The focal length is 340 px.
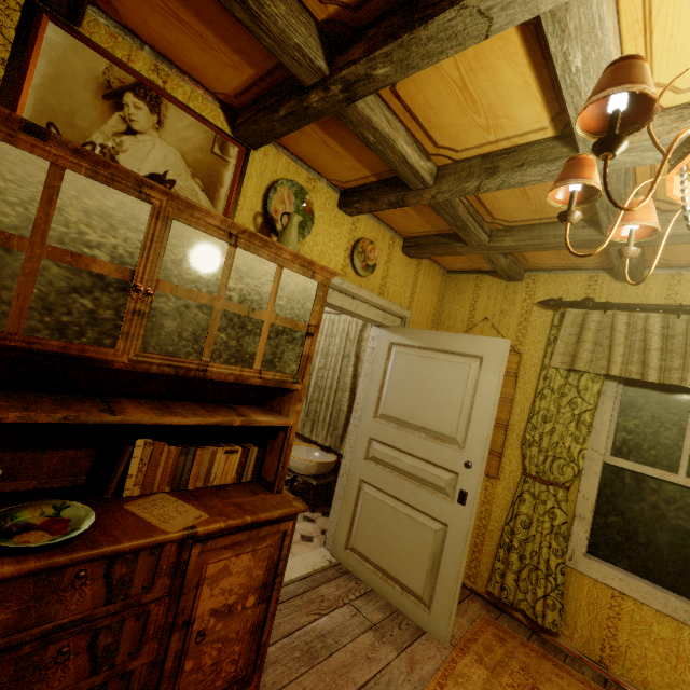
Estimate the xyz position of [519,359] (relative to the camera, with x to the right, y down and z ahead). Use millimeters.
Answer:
(1555, 130, 3082)

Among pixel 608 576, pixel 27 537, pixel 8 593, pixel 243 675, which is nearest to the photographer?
pixel 8 593

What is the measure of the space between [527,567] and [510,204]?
2718 millimetres

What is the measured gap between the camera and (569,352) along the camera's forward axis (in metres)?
2.71

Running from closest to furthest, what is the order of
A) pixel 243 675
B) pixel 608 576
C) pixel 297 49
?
pixel 297 49 < pixel 243 675 < pixel 608 576

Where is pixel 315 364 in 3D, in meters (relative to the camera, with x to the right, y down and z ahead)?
(-0.40, 0.27, 4.66)

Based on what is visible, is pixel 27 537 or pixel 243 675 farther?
pixel 243 675

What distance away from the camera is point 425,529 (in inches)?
99.0

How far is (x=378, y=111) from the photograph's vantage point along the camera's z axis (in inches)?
61.8

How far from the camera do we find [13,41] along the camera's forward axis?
127cm

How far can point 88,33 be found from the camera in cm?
142

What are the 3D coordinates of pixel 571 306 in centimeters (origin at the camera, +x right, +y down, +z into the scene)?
(184, -31, 280)

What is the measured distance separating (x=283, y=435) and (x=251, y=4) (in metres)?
1.79

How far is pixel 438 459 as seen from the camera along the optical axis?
8.36 feet

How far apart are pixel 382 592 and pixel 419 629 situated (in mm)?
341

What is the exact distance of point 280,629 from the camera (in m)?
2.17

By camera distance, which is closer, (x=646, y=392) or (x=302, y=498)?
(x=646, y=392)

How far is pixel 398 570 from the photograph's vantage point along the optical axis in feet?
8.52

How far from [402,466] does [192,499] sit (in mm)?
1649

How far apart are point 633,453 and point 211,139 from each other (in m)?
3.48

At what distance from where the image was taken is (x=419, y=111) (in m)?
1.59

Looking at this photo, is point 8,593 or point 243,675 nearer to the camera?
point 8,593

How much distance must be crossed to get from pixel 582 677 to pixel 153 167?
13.1 feet
